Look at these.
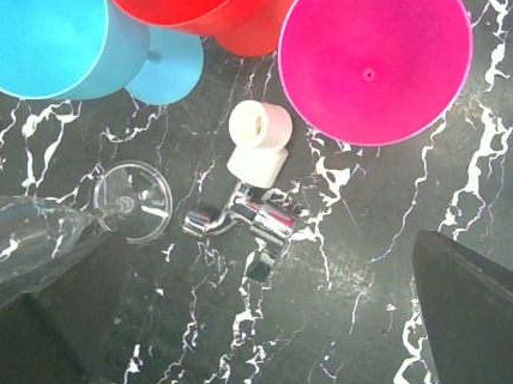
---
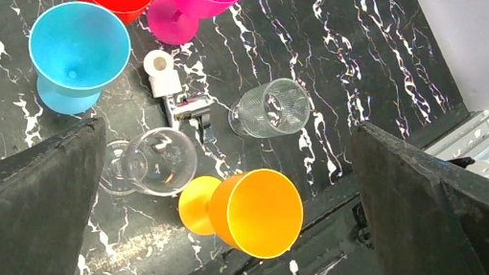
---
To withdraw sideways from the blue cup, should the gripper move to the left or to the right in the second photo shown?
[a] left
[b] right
b
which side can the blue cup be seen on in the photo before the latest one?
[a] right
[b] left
b
